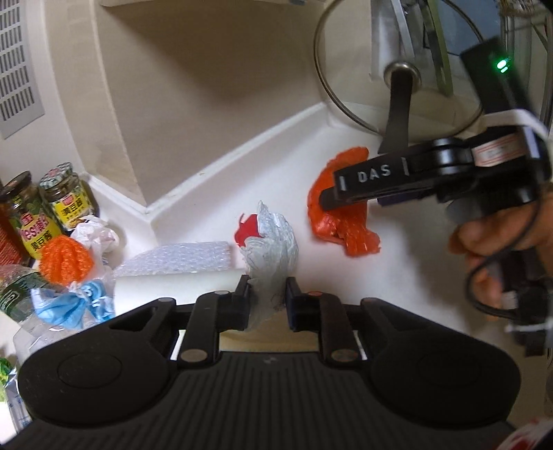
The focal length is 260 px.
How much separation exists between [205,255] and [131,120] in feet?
0.473

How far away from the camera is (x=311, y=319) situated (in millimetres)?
98

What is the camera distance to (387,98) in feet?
1.506

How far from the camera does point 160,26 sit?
0.580 ft

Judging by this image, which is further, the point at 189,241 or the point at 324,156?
the point at 324,156

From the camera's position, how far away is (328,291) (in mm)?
222

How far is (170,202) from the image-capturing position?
0.256 meters

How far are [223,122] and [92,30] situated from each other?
0.631ft

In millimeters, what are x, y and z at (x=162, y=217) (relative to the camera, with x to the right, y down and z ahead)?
(-109, 1, 249)

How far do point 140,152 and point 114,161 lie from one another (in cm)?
4.5

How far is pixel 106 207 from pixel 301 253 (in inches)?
10.64

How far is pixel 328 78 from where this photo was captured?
49.2 centimetres

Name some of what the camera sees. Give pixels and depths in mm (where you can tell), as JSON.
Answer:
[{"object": "blue wad", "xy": [70, 306], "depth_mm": 152}, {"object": "crumpled white wrapper", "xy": [96, 233], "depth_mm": 243}, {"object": "crumpled clear plastic bag", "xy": [272, 249]}, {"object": "white roll", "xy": [176, 285], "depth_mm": 188}, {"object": "red scrap", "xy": [247, 228], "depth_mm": 255}, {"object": "orange net ball", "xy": [64, 260]}]

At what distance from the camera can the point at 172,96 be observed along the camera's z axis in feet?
0.736

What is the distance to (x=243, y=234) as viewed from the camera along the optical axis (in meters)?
0.254

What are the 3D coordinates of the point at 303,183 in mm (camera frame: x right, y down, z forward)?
(50, -48, 363)

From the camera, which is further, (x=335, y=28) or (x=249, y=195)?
(x=335, y=28)

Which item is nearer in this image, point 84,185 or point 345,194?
point 345,194
